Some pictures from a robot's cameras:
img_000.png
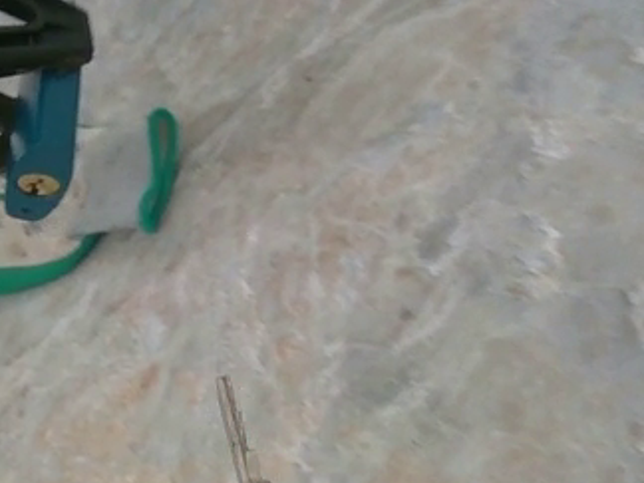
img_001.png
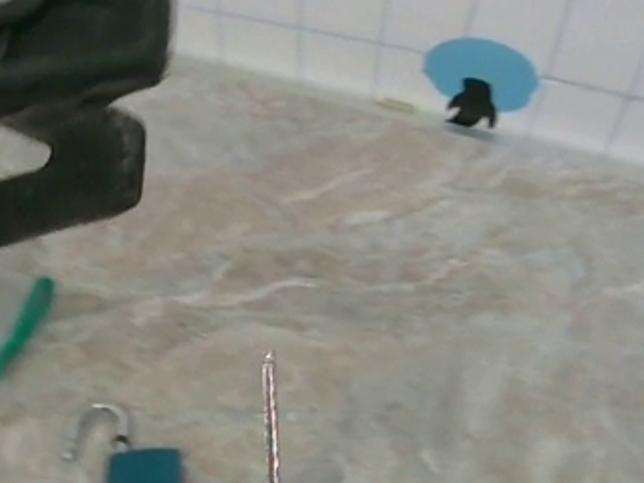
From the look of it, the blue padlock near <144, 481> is 14.3 in from the camera.
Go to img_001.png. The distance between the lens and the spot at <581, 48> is 23.1 in.
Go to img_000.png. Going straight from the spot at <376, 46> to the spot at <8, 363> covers 10.6 in.
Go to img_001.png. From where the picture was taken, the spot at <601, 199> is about 22.1 in away.
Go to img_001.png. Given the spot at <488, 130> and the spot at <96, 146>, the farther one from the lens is the spot at <488, 130>.
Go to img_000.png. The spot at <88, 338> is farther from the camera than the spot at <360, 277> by 3.7 in.
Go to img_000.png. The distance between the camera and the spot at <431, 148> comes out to 12.1 in.
